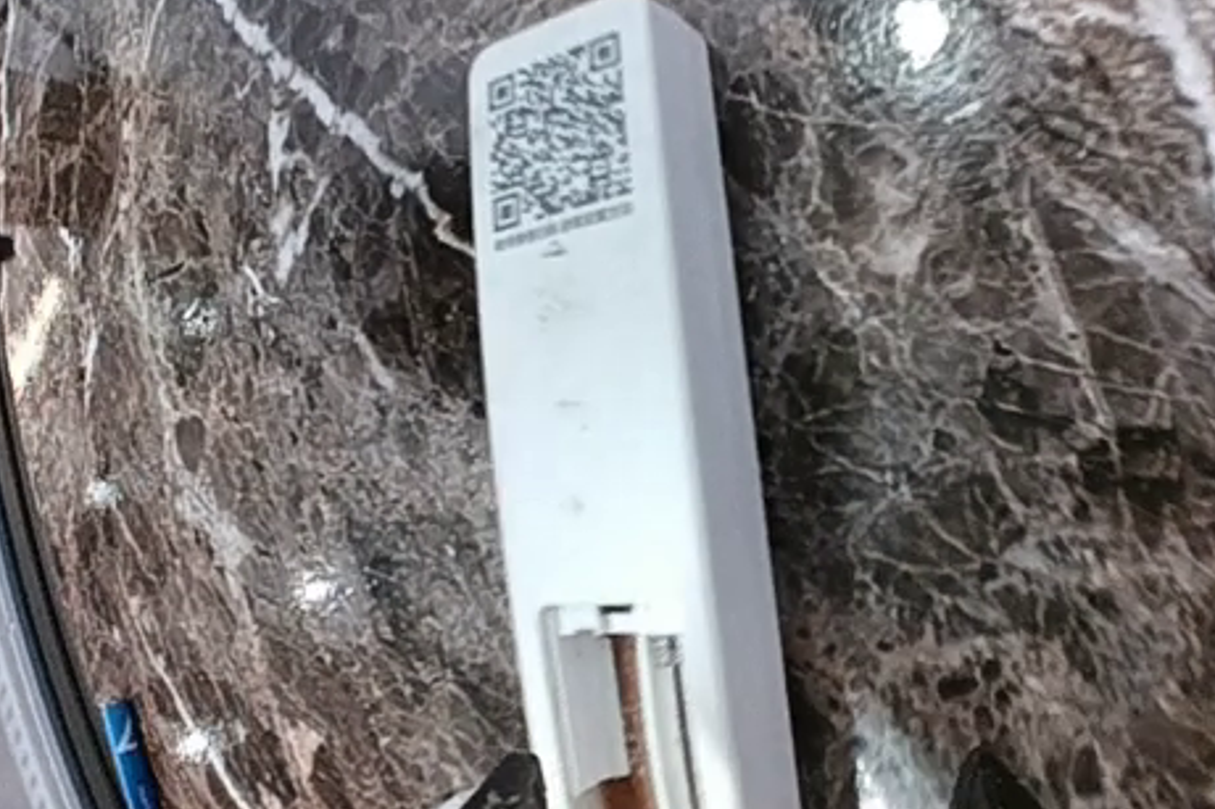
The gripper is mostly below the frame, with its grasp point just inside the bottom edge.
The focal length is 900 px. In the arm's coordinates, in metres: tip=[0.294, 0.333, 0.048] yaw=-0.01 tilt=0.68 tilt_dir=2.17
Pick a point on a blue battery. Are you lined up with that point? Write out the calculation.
Blue battery: pixel (122, 728)
Spot straight below the gripper: (847, 711)
Gap right in the picture: about -0.244 m
Gap up in the picture: about -0.060 m
Picture right, in the arm's axes = (cos(yaw), sin(yaw)) = (cos(-0.01), sin(-0.01)) = (1.000, -0.010)
Picture up, in the arm's axes = (-sin(yaw), cos(yaw)) = (0.010, 1.000)
Move = gap right * picture right + gap up * picture up = -0.244 * (1.000, -0.010) + (-0.060) * (0.010, 1.000) = (-0.245, -0.058) m
New position = tip + move = (0.294, 0.333) + (-0.245, -0.058) = (0.049, 0.275) m
Length of the move = sqrt((-0.245)^2 + (-0.058)^2) = 0.252 m
Lined up (within 0.02 m)? 0.252 >= 0.02, so no
